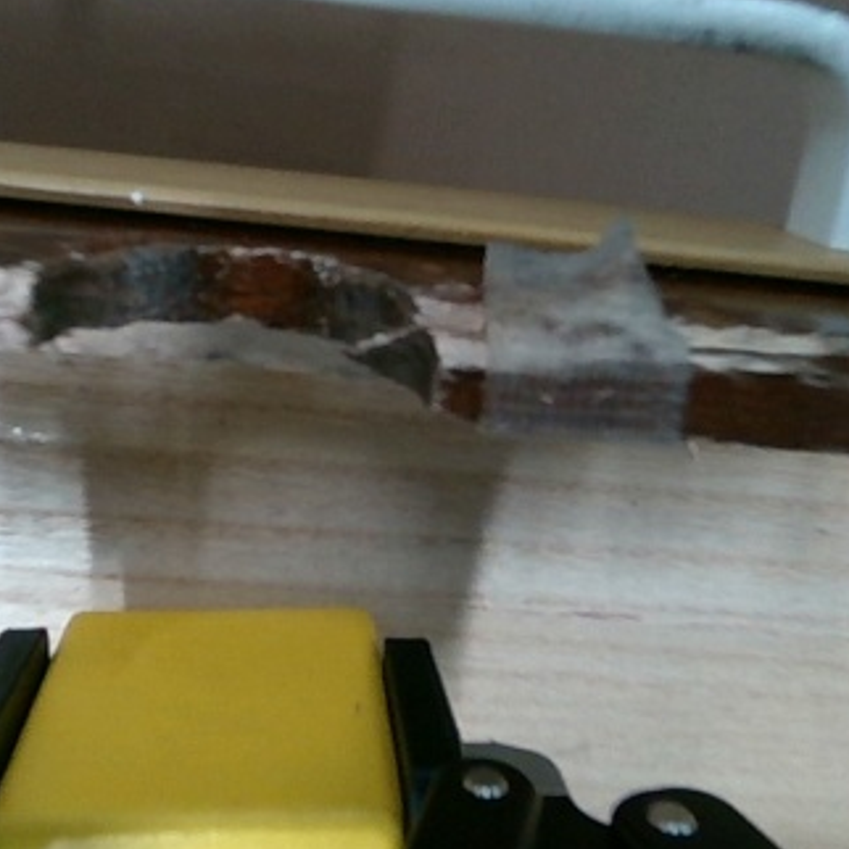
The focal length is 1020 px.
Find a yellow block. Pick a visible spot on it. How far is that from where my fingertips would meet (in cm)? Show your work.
Where the fingertips would meet: at (221, 692), depth ≈ 16.4 cm
Yellow block: at (204, 784), depth ≈ 11.7 cm
Ahead = object depth - fingertip depth = 11.7 - 16.4 = -4.7 cm
Right of the fingertips ≈ 0.1 cm
Down from the fingertips ≈ -0.6 cm
Distance = √(ahead² + right² + down²) = √((-4.7)² + 0.1² + (-0.6)²) = 4.7 cm
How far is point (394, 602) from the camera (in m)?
0.185
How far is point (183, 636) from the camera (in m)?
0.147
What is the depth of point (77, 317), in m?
0.102
